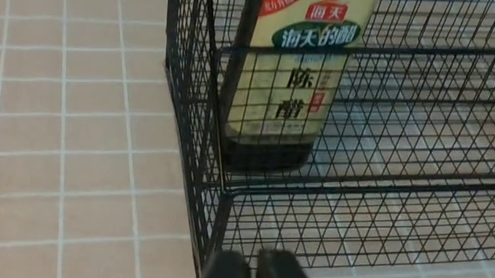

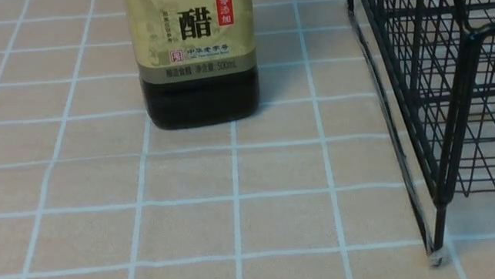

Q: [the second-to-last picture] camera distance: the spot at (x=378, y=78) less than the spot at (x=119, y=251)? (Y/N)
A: N
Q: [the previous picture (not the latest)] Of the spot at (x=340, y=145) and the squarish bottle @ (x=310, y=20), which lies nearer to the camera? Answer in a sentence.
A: Pretty sure it's the squarish bottle @ (x=310, y=20).
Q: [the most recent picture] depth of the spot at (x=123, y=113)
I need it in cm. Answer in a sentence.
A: I'd estimate 40.2 centimetres.
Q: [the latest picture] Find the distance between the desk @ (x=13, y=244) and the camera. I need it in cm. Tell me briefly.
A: 32.4 centimetres, roughly.
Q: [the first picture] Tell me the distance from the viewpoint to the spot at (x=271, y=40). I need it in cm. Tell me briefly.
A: 40.2 centimetres from the camera.
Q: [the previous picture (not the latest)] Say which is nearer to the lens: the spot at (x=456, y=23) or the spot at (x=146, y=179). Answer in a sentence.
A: The spot at (x=146, y=179) is closest.
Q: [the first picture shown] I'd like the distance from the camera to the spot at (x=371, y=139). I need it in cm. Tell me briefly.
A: Roughly 54.4 centimetres.
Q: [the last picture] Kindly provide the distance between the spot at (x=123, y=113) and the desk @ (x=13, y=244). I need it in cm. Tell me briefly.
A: Best guess: 10.7 centimetres.
